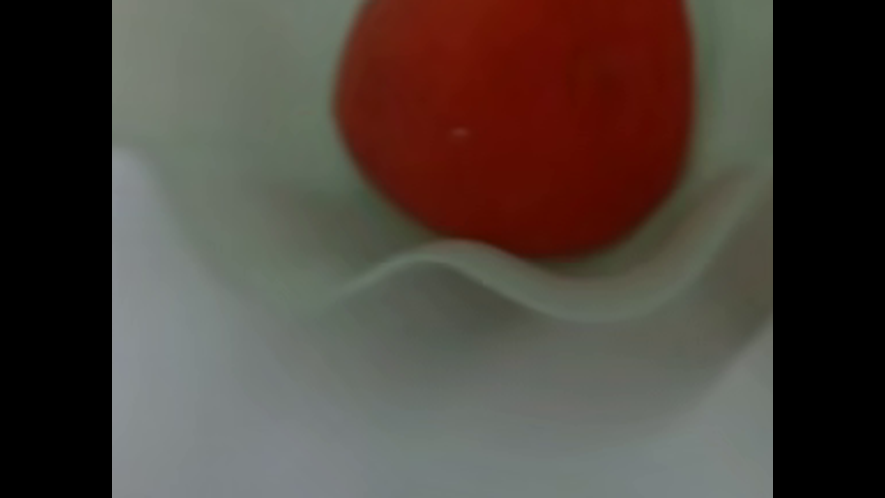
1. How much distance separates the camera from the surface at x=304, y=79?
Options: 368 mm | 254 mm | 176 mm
368 mm
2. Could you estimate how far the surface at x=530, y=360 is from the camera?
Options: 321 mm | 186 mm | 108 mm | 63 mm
321 mm
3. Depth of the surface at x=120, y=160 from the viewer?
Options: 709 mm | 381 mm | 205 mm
381 mm
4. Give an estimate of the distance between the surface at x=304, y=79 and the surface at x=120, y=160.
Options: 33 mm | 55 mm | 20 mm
55 mm
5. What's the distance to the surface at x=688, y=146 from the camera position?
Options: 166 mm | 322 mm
322 mm
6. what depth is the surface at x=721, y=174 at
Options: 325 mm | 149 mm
325 mm
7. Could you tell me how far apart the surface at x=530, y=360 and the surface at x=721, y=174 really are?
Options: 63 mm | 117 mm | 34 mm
63 mm
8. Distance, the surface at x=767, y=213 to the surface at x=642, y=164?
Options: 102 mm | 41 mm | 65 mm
41 mm
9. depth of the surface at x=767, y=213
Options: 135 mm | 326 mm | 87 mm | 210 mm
326 mm
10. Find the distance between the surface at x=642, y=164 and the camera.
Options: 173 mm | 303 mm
303 mm
